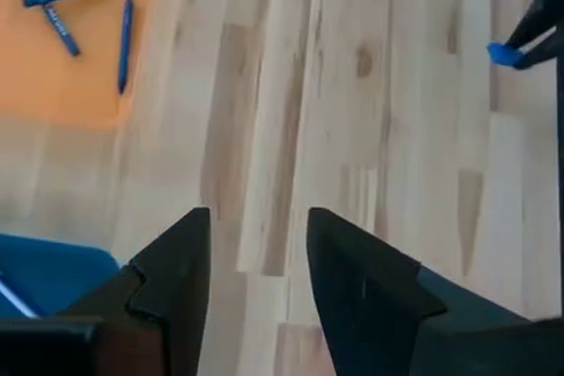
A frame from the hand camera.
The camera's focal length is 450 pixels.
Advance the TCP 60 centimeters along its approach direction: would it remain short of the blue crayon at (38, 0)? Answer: No.
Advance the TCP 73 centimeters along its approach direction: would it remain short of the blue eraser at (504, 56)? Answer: No.
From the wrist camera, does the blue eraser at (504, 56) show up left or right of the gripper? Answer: right
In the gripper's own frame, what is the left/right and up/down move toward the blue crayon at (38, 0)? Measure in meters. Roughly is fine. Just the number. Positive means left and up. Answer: [0.17, 0.05]
